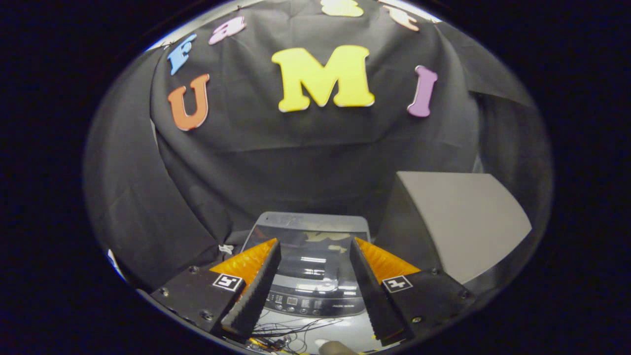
(1) hey which is further back, the spot at (336, 243) or the spot at (258, 161)
Tell me briefly.
Solution: That's the spot at (258, 161).
(2) farther from camera: the spot at (398, 96) than the spot at (240, 237)?
Solution: No.
(3) Is the spot at (397, 121) more than 900 millimeters from where the picture was taken?
Solution: No.
(4) Distance of the spot at (250, 123) from the lens? Tell me briefly.
Solution: It's about 582 millimeters away.
(5) The spot at (240, 237) is how far from the spot at (398, 96)? Tell me briefly.
Solution: Straight line: 1438 millimeters.
(6) Give the depth of the spot at (298, 170) relative to the camera. Tell me briefly.
Solution: 739 millimeters.
